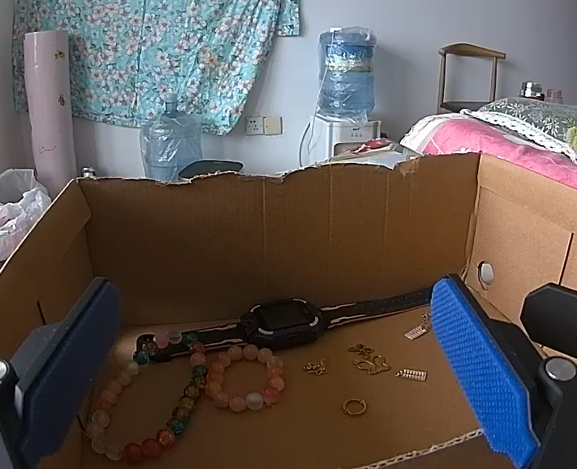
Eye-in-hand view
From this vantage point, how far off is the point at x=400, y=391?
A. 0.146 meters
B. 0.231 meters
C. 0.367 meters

B

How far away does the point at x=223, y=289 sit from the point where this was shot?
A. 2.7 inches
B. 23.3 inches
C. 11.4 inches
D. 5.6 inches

C

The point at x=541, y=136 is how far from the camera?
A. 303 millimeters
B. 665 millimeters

B

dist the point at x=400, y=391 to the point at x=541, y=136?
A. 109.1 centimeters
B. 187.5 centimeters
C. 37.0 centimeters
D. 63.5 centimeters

D

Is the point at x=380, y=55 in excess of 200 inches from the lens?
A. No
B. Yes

A

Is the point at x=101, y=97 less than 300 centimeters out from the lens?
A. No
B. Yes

B

